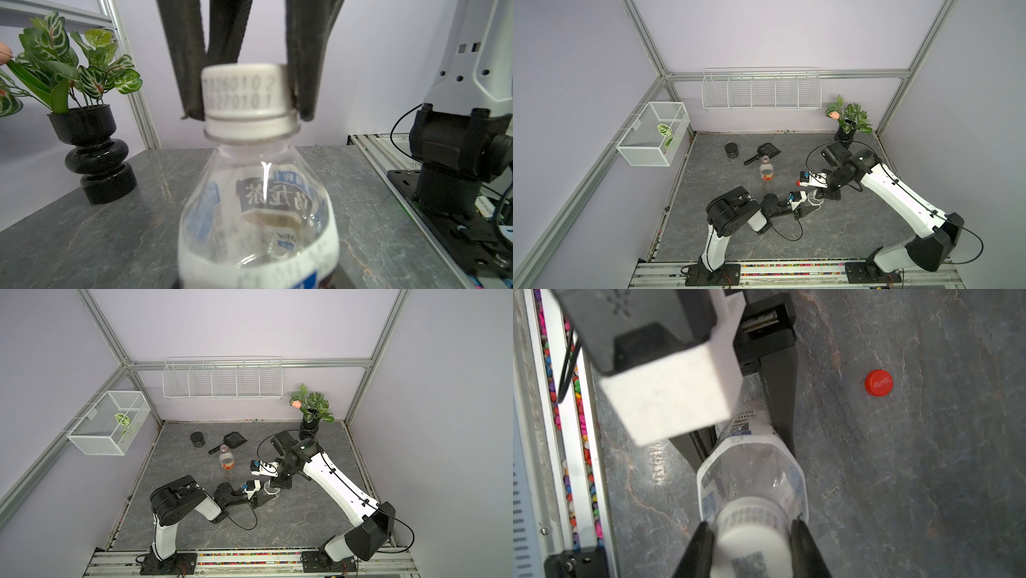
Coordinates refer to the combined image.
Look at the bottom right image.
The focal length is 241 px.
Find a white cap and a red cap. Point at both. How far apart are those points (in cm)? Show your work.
White cap: at (750, 567), depth ≈ 8.2 cm
Red cap: at (878, 382), depth ≈ 28.3 cm
Difference in the image plane ≈ 16.9 cm
Depth difference = 28.3 - 8.2 = 20.1 cm
Total distance = √(difference in the image plane² + depth difference²) = √(16.9² + 20.1²) = 26.3 cm
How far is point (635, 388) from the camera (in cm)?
6.1
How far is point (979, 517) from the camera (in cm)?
30.6
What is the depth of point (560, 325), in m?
0.286
